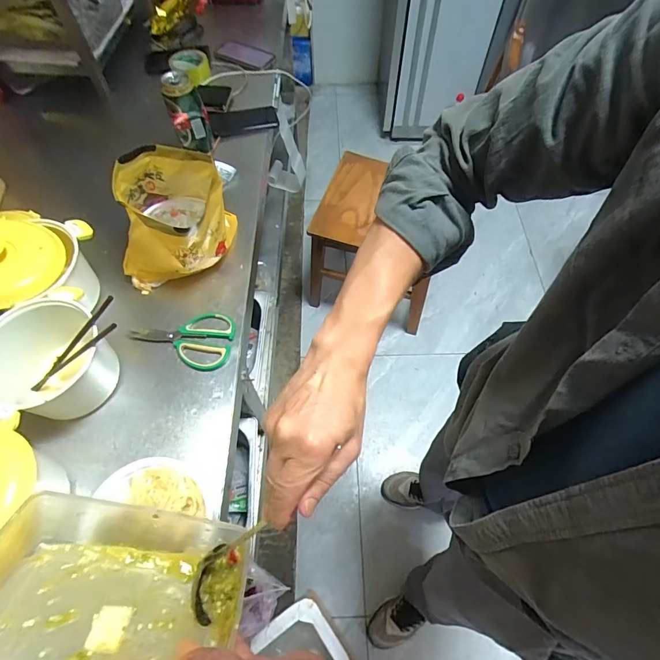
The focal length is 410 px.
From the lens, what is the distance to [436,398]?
1474 mm

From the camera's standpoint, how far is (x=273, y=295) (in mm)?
1190

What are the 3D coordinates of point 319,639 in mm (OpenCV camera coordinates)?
(-24, 725, 957)

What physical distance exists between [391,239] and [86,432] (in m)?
0.582

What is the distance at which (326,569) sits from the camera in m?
1.222

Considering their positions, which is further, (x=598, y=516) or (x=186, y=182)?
(x=186, y=182)

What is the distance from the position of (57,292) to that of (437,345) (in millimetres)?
1275

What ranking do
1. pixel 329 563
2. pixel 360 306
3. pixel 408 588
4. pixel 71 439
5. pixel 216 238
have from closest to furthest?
pixel 360 306 → pixel 71 439 → pixel 216 238 → pixel 408 588 → pixel 329 563

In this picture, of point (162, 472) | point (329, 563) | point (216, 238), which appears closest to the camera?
point (162, 472)

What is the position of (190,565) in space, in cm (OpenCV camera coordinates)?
(-15.5, 26.0, 45.1)

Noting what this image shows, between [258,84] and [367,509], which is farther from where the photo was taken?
[367,509]

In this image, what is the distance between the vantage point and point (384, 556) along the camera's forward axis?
48.62 inches

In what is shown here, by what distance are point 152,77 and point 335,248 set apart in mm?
713

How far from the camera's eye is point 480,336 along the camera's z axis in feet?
5.294

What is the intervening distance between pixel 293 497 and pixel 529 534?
0.189 m

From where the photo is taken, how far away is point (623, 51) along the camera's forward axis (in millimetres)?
235

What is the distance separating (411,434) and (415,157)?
47.06 inches

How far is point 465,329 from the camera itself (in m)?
1.644

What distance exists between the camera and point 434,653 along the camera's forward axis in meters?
1.090

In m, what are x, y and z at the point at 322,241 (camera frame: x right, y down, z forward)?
(-0.023, -0.281, 1.296)

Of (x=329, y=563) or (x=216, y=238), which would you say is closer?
(x=216, y=238)

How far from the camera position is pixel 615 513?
0.245 meters

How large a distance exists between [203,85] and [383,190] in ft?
3.085
